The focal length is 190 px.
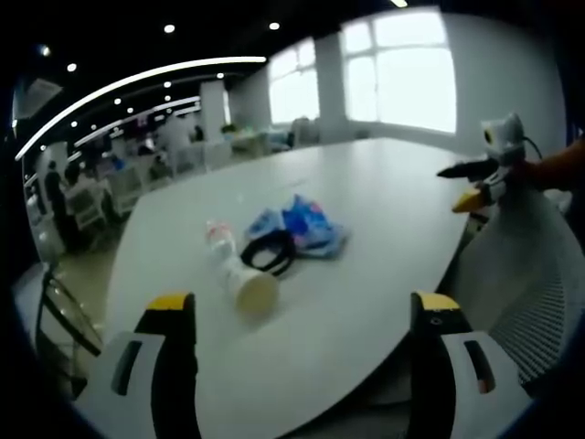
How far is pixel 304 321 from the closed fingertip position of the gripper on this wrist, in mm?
151

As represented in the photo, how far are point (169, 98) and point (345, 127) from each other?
5.783m

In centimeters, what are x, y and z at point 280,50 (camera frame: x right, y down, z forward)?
(-47.4, -382.6, 334.1)

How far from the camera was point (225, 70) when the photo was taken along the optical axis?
402.5 centimetres

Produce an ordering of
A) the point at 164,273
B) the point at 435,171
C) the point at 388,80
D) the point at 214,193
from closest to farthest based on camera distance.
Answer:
the point at 164,273 < the point at 214,193 < the point at 435,171 < the point at 388,80

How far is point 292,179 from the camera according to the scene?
0.782 m

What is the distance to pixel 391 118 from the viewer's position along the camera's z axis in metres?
2.243

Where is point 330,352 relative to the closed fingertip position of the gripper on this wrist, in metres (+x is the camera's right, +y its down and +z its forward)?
(0.039, 0.120, 0.069)

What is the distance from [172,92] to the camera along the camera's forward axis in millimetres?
4093

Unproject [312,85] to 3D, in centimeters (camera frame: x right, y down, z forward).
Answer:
(22.7, -248.8, 316.7)

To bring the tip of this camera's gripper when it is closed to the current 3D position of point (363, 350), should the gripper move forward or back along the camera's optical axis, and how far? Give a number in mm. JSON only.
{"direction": "forward", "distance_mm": 64}

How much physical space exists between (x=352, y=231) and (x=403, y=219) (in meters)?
0.149

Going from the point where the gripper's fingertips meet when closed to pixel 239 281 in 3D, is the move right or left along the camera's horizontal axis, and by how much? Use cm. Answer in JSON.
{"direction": "left", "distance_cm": 7.5}

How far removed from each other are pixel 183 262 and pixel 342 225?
0.373 meters

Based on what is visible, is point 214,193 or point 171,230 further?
point 214,193

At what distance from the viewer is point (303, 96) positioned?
3450mm

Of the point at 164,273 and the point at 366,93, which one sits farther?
the point at 366,93

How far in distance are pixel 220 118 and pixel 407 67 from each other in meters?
5.163

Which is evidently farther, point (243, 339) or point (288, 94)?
point (288, 94)

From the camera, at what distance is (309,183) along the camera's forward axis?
2.373 ft

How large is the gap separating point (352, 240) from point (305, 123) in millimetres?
2607

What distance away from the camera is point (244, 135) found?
10.901 feet

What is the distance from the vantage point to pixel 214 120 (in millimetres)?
4920

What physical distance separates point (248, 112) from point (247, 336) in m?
6.267

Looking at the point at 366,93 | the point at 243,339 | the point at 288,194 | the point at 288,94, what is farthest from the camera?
the point at 288,94

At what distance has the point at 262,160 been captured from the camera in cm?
117.9

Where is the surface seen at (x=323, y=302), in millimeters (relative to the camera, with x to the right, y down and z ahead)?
(34, 131, 267)
